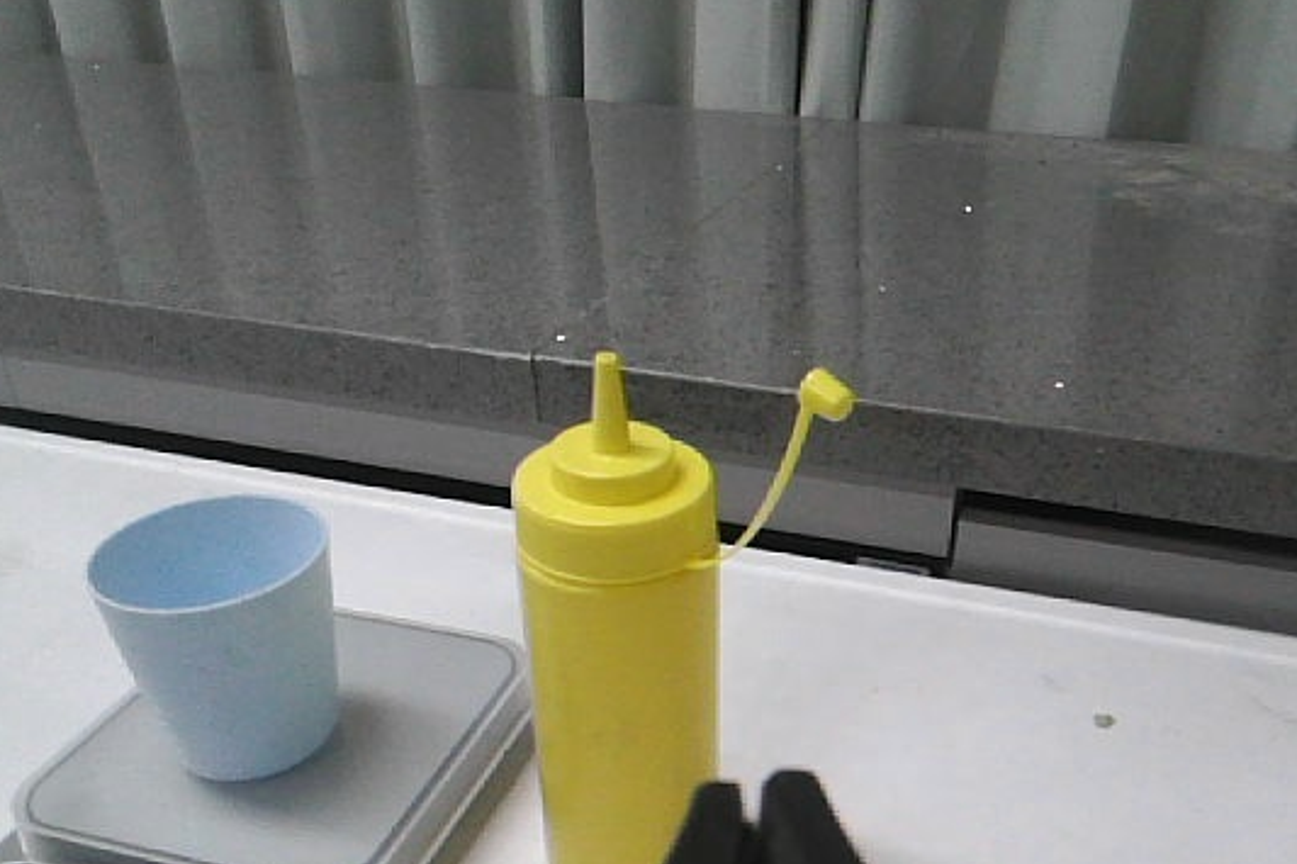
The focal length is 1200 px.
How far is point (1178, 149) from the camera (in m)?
1.02
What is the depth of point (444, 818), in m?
0.43
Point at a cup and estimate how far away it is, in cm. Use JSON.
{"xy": [181, 624], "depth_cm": 37.8}
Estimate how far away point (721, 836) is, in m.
0.10
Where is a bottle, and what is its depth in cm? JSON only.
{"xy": [619, 497], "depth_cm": 34.9}
